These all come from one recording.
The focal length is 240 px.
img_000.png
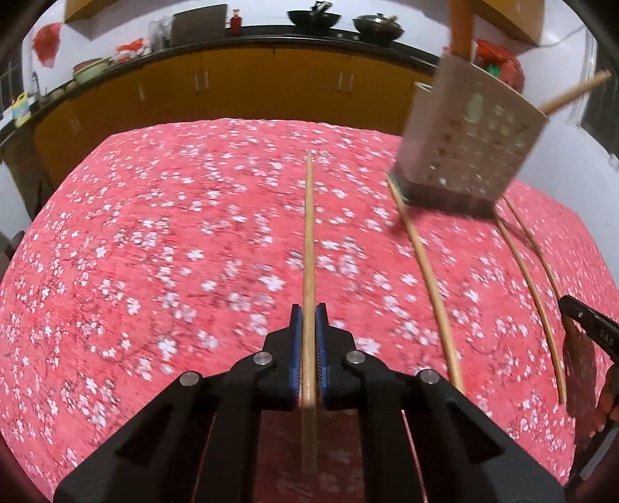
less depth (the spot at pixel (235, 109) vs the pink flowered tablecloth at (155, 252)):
the pink flowered tablecloth at (155, 252)
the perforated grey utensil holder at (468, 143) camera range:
15.1cm
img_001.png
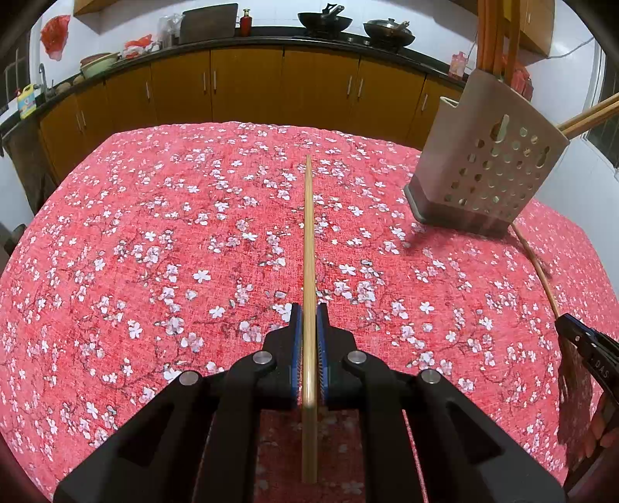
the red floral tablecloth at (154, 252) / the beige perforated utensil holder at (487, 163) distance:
25.8cm
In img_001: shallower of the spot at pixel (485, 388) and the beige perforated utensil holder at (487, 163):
the spot at pixel (485, 388)
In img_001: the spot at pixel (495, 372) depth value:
11.1cm
